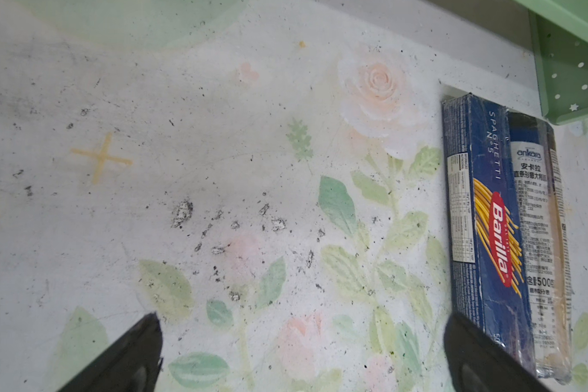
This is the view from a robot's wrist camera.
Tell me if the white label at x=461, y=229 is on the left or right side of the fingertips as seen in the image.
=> right
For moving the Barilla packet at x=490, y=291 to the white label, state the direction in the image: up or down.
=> up
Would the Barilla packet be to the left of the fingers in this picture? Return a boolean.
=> false
